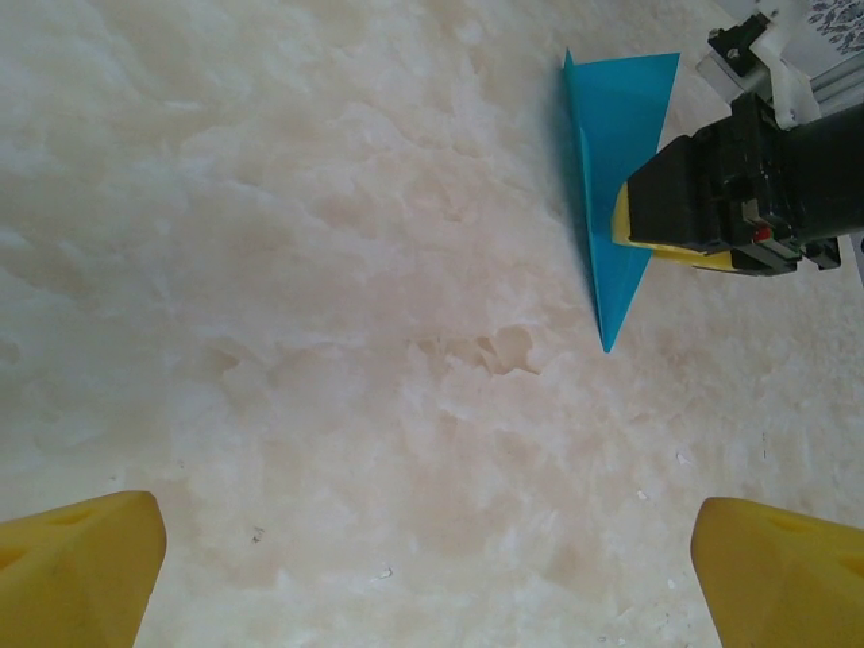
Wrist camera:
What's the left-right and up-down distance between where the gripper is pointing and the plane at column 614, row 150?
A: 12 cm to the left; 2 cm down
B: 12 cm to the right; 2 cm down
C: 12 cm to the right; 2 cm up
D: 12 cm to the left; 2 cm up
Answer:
C
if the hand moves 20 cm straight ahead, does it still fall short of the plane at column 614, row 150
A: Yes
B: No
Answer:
A
